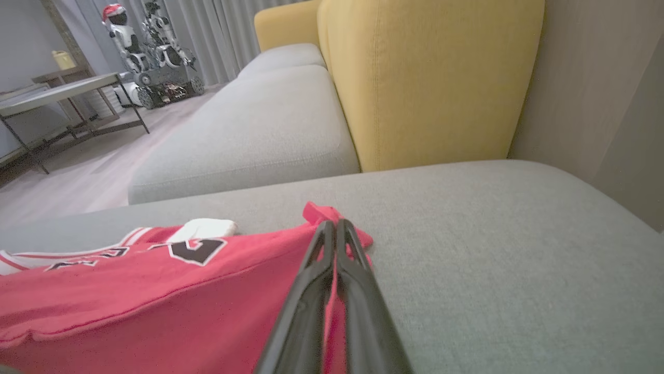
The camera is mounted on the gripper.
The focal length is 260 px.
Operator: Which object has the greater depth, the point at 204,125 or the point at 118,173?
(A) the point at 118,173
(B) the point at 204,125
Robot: A
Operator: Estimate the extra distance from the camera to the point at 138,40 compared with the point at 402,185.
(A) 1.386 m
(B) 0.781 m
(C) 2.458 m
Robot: C
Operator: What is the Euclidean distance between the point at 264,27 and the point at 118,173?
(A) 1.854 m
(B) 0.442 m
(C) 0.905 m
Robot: A
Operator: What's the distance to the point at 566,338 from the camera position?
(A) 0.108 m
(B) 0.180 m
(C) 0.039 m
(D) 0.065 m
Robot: B
